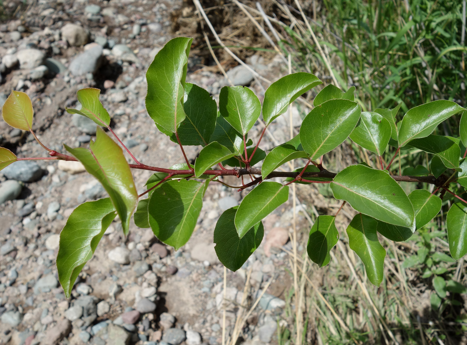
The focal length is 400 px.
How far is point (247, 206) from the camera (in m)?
0.291
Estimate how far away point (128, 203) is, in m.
0.256
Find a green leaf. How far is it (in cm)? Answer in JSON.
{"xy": [110, 174], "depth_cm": 25.8}
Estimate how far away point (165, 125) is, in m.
0.314
